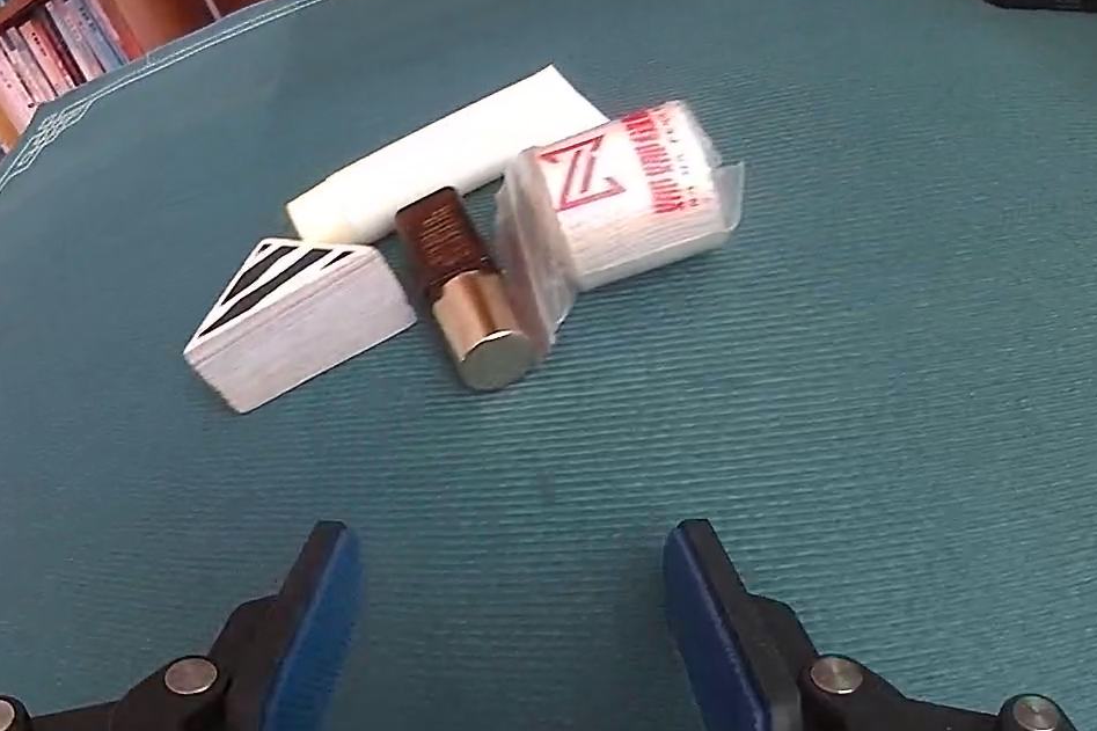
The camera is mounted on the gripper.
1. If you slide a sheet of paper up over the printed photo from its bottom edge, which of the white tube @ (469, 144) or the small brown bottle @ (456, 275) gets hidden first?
The small brown bottle
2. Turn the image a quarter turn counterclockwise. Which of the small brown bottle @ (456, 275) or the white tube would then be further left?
The white tube
